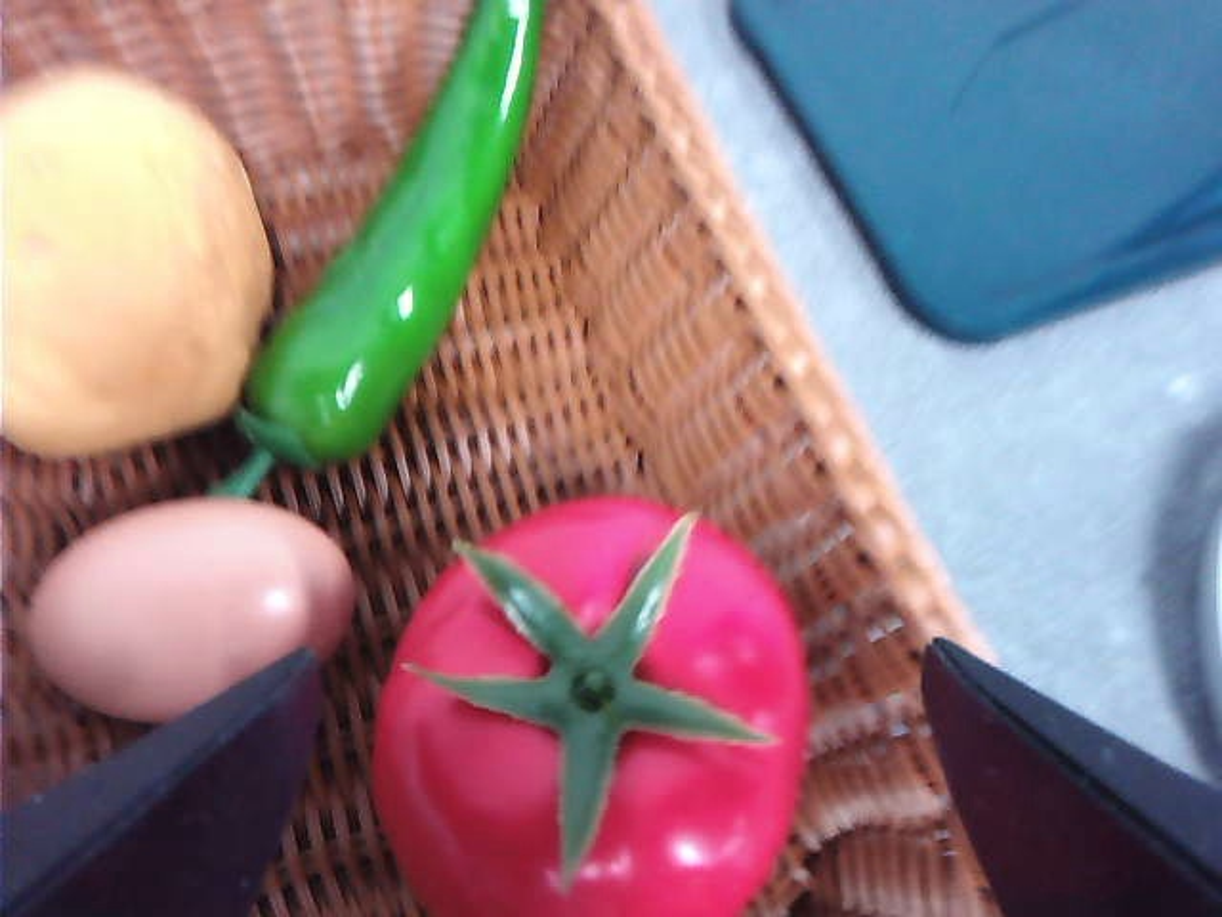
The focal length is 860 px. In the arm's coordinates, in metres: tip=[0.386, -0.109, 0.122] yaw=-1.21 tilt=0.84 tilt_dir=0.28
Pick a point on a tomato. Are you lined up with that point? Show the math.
Tomato: pixel (594, 719)
Going straight down, the gripper lands at: (623, 692)
Error right in the picture ≈ -0.004 m
Error up in the picture ≈ -0.005 m
Picture right, in the arm's axes = (cos(yaw), sin(yaw)) = (cos(-1.21), sin(-1.21)) = (0.353, -0.936)
Picture up, in the arm's axes = (-sin(yaw), cos(yaw)) = (0.936, 0.353)
Move = error right * picture right + error up * picture up = -0.004 * (0.353, -0.936) + (-0.005) * (0.936, 0.353) = (-0.006, 0.002) m
New position = tip + move = (0.386, -0.109) + (-0.006, 0.002) = (0.380, -0.107) m
Distance to move = sqrt((-0.006)^2 + 0.002^2) = 0.006 m
Lined up (within 0.02 m)? 0.006 < 0.02, so yes
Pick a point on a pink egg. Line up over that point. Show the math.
Pink egg: pixel (182, 600)
Going straight down, the gripper lands at: (623, 692)
Error right in the picture ≈ -0.082 m
Error up in the picture ≈ 0.021 m
Picture right, in the arm's axes = (cos(yaw), sin(yaw)) = (cos(-1.21), sin(-1.21)) = (0.353, -0.936)
Picture up, in the arm's axes = (-sin(yaw), cos(yaw)) = (0.936, 0.353)
Move = error right * picture right + error up * picture up = -0.082 * (0.353, -0.936) + 0.021 * (0.936, 0.353) = (-0.009, 0.084) m
New position = tip + move = (0.386, -0.109) + (-0.009, 0.084) = (0.377, -0.025) m
Distance to move = sqrt((-0.009)^2 + 0.084^2) = 0.084 m
Already lined up (within 0.02 m)? 0.084 >= 0.02, so no
